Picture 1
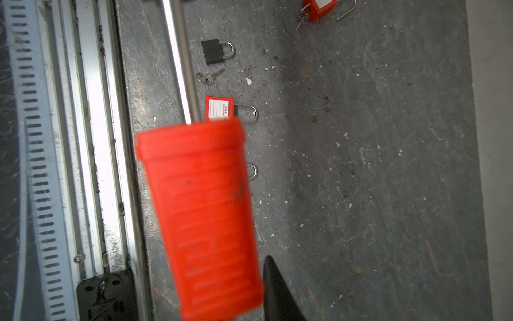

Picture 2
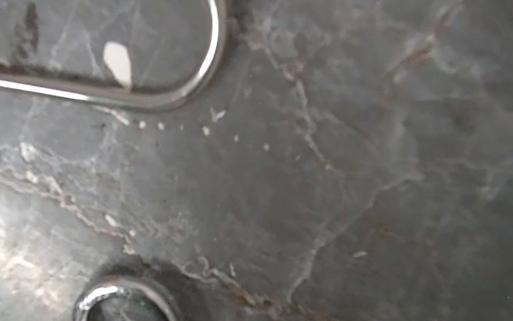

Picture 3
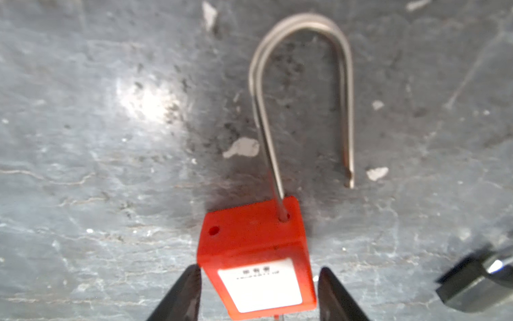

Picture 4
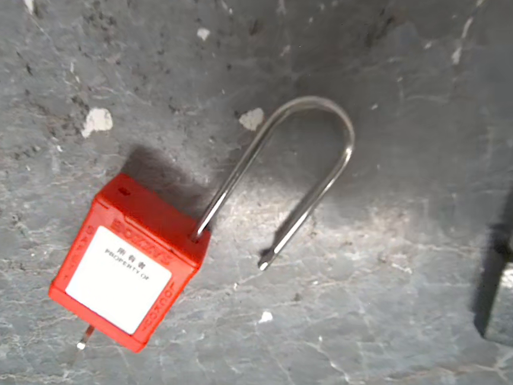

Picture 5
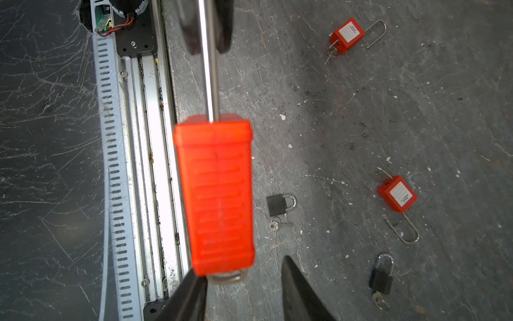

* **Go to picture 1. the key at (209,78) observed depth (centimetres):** 29.7
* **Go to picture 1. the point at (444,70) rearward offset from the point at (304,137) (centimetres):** 5.7
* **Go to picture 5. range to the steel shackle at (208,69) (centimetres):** 4.9
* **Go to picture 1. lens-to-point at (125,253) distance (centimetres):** 27.9
